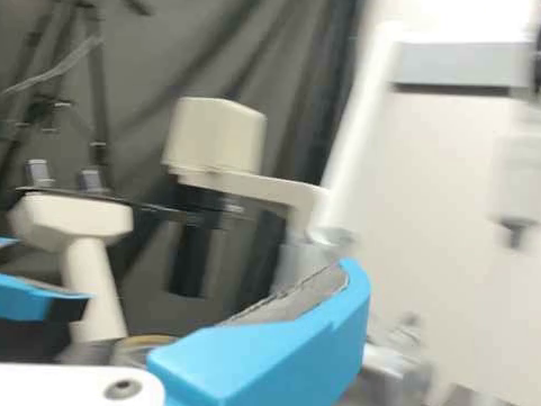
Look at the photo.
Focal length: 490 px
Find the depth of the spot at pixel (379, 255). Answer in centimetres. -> roughly 123.5cm
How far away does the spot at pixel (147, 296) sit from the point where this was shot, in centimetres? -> roughly 125.5cm
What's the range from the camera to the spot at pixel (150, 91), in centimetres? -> roughly 140.1cm
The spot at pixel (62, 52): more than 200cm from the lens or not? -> no
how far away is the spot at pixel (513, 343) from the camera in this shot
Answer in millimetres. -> roughly 1006mm
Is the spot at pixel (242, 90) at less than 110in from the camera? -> yes
